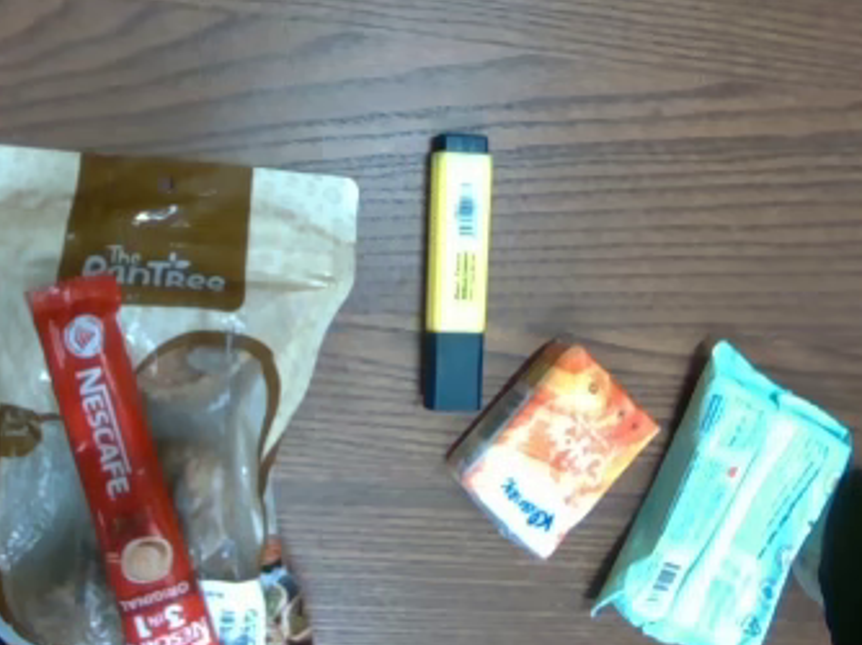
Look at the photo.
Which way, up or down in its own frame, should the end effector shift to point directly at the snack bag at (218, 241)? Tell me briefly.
Move the gripper down.
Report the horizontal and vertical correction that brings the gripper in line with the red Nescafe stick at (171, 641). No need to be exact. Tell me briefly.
71 mm to the left and 202 mm down.
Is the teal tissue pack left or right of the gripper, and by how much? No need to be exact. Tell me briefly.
Approximately 170 mm to the right.
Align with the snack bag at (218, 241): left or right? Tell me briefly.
Left, no doubt.
